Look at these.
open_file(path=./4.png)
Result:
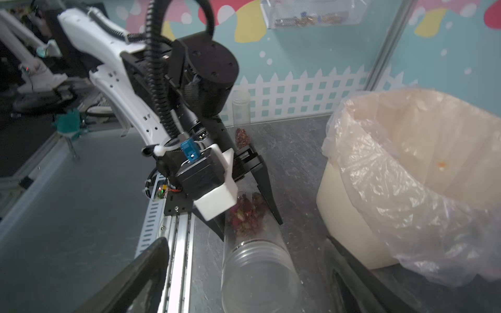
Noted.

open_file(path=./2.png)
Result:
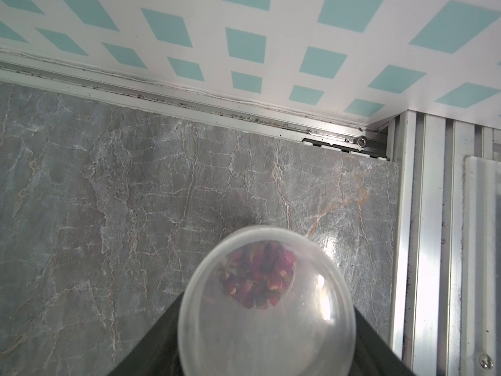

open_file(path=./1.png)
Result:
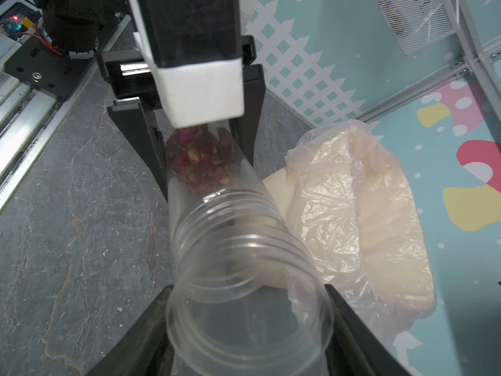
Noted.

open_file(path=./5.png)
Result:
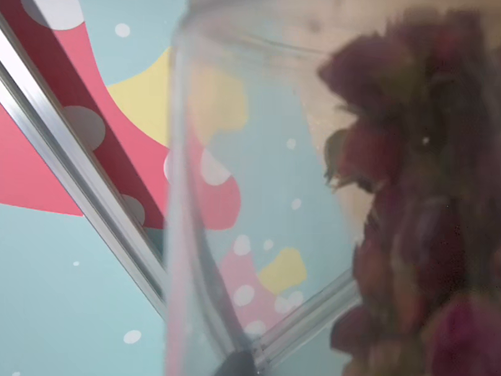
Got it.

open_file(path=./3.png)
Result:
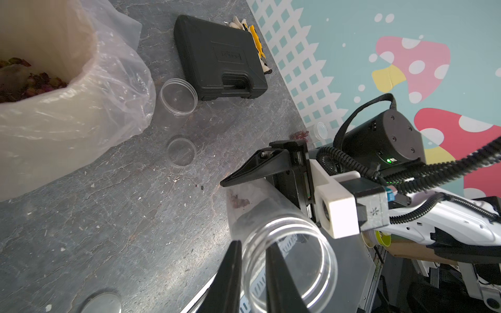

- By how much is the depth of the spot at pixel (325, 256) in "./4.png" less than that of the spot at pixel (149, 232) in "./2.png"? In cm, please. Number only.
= 9.4
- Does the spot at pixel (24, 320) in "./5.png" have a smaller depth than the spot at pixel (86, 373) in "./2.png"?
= No.
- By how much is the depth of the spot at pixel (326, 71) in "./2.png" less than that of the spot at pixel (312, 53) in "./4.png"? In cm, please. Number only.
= 46.4
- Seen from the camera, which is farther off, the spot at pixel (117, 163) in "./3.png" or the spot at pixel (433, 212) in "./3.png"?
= spot at pixel (117, 163) in "./3.png"
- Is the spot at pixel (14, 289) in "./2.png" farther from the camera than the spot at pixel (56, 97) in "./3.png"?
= Yes.
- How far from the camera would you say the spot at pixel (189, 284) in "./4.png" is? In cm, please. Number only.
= 35.3
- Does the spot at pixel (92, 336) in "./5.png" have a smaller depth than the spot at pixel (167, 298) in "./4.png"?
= No.
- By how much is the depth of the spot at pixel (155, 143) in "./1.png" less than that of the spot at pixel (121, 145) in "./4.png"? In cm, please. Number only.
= 49.3
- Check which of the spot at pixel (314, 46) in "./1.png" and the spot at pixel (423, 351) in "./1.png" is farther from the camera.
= spot at pixel (314, 46) in "./1.png"
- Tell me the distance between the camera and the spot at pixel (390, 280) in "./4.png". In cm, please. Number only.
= 34.6
